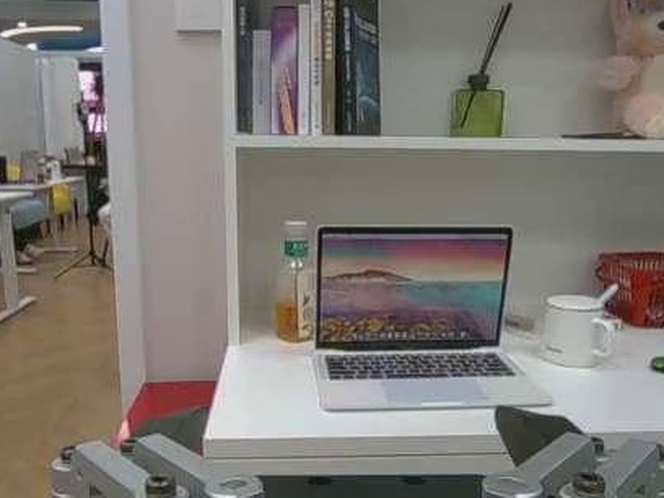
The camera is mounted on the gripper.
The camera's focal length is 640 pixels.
Not the pixel distance, the real one: how far is point (x=176, y=292) from point (x=82, y=371)?
Answer:
1.95 m.
Not the pixel distance, the real one: how far is point (x=209, y=21) from point (x=153, y=290)?
Answer:
0.53 m.
Not the pixel distance, the real one: how far is point (x=340, y=253) from point (x=305, y=145)?
Answer:
0.18 m.
Pick the nearer of point (x=340, y=253) and point (x=153, y=290).
Answer:
Point (x=340, y=253).
In this picture, how far from the camera is point (x=305, y=145)?
Answer:
1.01 m.
How far away does point (x=209, y=21) sit from the point where this was shot?
Answer:
1.20 m.
i need the depth for point (x=82, y=371)
Answer:
2.97 m.
how much behind point (x=176, y=292) is point (x=17, y=313)
Answer:
2.66 m.
